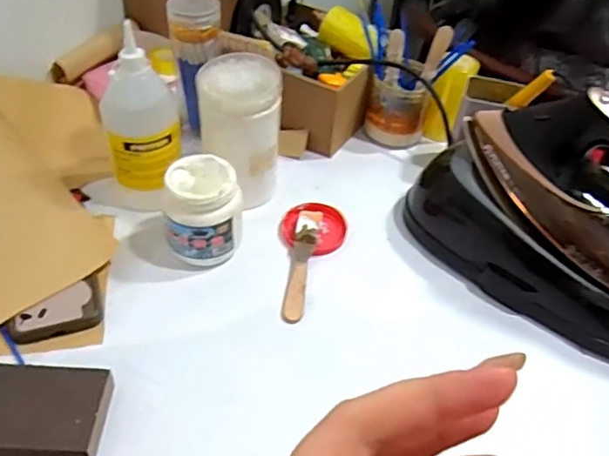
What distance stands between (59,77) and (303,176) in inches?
13.64

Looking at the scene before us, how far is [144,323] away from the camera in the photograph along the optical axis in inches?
20.49

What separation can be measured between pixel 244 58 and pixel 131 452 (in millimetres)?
391

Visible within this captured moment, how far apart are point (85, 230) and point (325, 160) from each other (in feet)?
0.969

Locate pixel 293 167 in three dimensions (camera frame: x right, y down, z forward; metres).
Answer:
(-0.014, -0.076, 0.704)

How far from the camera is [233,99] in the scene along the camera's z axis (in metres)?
0.557

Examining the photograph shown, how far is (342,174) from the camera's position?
70.7 centimetres

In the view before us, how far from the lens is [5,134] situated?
61.7cm

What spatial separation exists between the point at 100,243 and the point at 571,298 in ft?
1.583

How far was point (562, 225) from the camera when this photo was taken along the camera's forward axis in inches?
20.53

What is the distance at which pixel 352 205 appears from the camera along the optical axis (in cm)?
66.7

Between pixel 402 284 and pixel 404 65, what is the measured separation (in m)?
0.307

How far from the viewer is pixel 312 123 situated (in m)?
0.708

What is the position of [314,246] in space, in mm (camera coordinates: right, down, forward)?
(10, 19, 589)

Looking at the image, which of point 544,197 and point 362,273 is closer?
point 544,197

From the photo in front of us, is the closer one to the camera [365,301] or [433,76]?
[365,301]

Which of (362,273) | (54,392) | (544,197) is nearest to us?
(54,392)

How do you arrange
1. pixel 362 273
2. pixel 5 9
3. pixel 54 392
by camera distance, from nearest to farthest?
pixel 54 392, pixel 362 273, pixel 5 9

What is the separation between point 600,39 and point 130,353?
1.012 meters

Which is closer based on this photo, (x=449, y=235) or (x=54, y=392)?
(x=54, y=392)

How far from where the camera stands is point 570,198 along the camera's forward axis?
1.692 ft

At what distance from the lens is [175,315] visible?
53.1 centimetres

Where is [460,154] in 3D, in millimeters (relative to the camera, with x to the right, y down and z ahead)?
(165, -78, 595)
